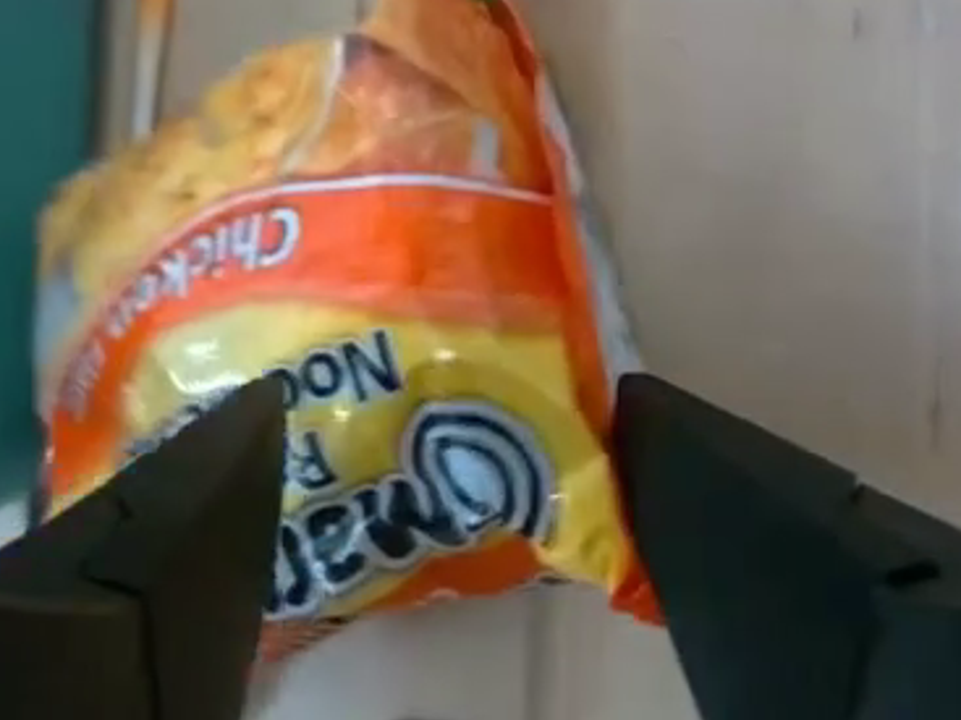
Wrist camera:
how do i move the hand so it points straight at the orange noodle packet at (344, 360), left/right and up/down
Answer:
left: 0.014 m, up: 0.006 m
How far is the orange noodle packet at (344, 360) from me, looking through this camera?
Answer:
0.111 m
